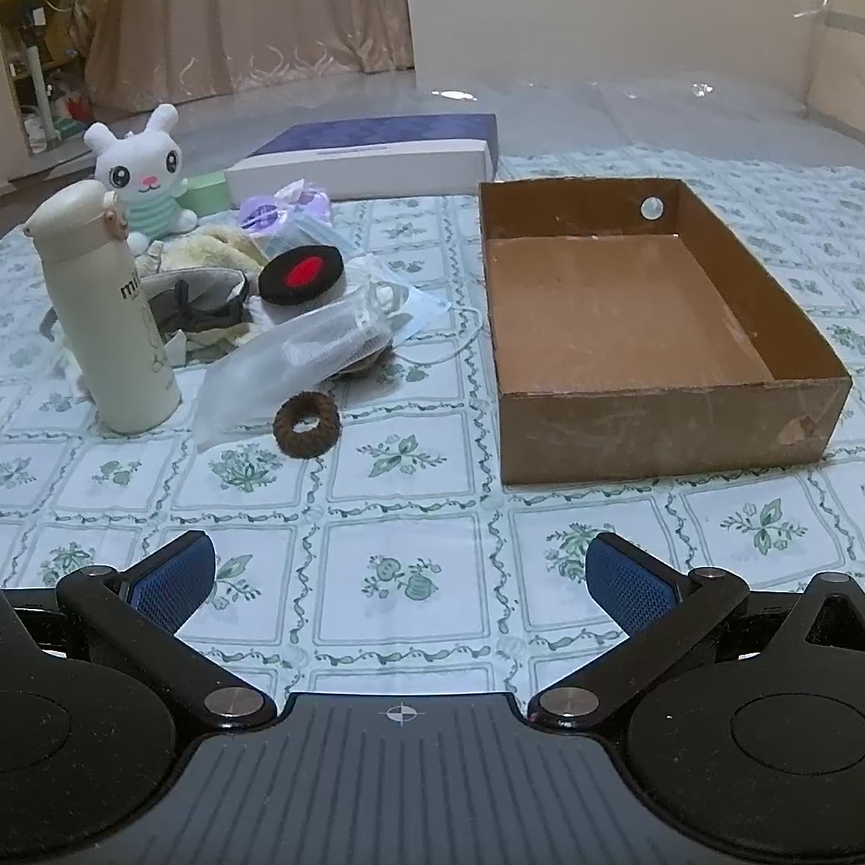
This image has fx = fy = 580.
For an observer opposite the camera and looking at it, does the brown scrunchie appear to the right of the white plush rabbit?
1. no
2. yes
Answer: 1
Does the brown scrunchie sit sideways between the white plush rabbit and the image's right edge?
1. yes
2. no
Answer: 1
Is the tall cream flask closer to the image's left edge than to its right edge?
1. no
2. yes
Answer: 2
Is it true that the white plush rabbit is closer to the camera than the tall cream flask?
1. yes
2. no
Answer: 2
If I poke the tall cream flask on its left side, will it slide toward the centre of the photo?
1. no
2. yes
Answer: 2
